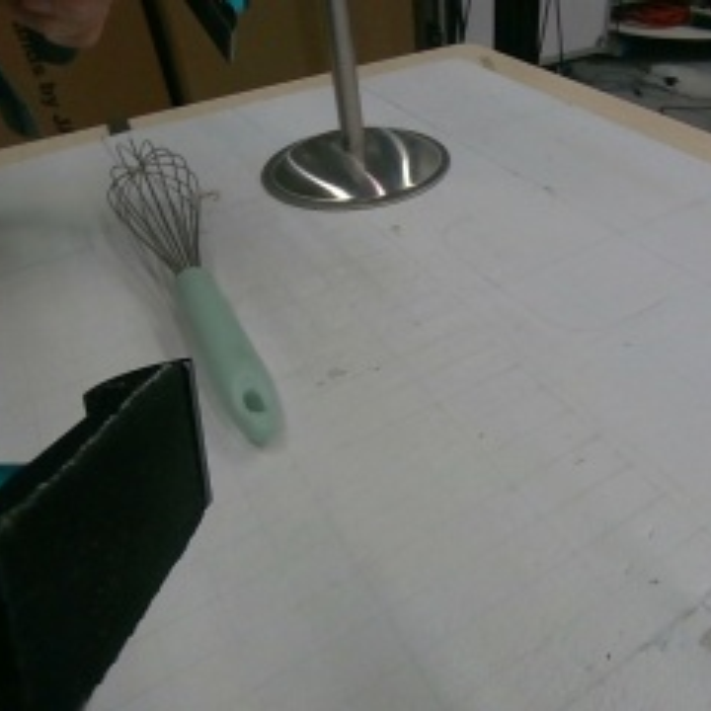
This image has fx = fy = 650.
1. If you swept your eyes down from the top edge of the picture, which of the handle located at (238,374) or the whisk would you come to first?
The whisk
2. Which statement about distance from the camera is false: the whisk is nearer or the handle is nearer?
The whisk is nearer
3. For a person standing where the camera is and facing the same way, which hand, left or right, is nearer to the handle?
Left
